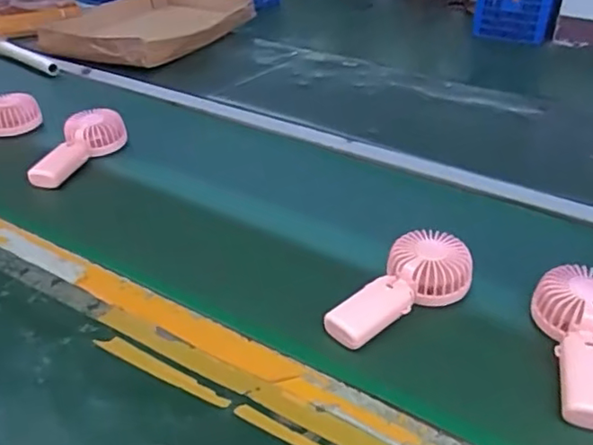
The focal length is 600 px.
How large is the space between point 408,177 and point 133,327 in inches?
17.17

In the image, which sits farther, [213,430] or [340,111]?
[340,111]

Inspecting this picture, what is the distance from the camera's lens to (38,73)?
1.179 m

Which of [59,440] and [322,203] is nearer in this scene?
[59,440]

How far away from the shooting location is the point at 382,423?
0.497 meters

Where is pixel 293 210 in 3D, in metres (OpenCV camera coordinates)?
(-0.004, -0.016, 0.803)

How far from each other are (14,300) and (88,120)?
1.170ft

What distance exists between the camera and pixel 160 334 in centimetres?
57.7

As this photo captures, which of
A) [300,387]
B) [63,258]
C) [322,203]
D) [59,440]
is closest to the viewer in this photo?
[59,440]

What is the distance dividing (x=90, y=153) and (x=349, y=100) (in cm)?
49.8

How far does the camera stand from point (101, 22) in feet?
4.736

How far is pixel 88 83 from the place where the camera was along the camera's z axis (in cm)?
114.5

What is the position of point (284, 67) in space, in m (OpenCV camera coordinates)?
(-0.025, -0.316, 1.227)

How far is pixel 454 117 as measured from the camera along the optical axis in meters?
1.076

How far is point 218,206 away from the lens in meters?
0.812

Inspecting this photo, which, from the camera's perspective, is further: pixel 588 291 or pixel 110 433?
pixel 588 291

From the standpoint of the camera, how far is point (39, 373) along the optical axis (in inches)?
20.90

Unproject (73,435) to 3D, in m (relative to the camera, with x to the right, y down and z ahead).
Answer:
(-0.176, 0.168, 0.474)

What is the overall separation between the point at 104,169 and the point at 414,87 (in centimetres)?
58.8

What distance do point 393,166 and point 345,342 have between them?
37.1 centimetres

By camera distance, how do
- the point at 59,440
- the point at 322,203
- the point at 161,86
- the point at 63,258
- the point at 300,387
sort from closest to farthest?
the point at 59,440
the point at 300,387
the point at 63,258
the point at 322,203
the point at 161,86

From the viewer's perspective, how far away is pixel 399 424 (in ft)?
1.629

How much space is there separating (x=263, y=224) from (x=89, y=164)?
292 millimetres
